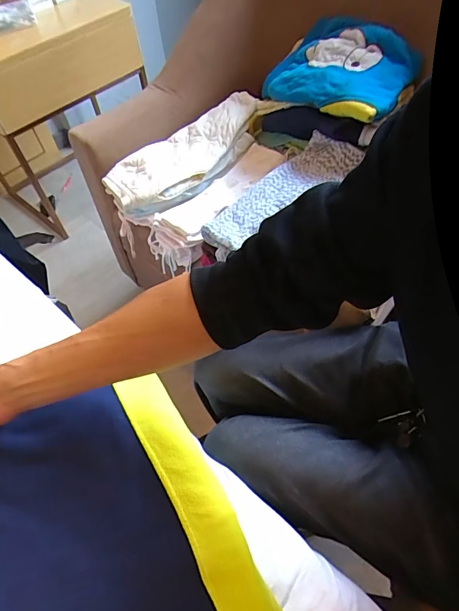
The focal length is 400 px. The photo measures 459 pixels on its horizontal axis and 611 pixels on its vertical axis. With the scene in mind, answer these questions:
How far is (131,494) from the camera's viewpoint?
43.7 cm

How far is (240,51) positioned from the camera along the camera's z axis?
1050mm

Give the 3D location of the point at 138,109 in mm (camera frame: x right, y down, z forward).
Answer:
(-212, -456, 923)

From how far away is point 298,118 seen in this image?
91.0 cm

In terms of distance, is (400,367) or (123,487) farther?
(400,367)

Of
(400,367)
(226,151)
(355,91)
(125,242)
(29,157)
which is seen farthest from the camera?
(29,157)

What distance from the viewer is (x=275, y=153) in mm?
968

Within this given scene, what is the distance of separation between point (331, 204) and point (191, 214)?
60.0 cm

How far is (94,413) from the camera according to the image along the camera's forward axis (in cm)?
47.2

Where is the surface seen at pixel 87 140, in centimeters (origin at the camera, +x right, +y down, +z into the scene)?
(-31.6, -36.9, 88.5)

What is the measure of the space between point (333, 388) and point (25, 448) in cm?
39.8

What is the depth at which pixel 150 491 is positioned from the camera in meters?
0.438

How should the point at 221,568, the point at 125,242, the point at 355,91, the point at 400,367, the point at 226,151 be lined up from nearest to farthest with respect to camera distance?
the point at 221,568, the point at 400,367, the point at 355,91, the point at 226,151, the point at 125,242

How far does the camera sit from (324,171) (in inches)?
34.42

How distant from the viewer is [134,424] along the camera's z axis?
47.9 centimetres

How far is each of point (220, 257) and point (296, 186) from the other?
0.232 metres

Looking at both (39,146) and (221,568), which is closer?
(221,568)

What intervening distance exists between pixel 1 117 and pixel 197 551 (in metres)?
1.241

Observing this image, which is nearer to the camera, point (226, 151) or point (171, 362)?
point (171, 362)

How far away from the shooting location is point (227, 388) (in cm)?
59.0

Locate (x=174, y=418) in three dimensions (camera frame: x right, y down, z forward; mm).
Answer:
(-71, 144, 507)

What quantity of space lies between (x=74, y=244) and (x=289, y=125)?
3.114ft

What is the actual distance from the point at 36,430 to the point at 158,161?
2.147ft
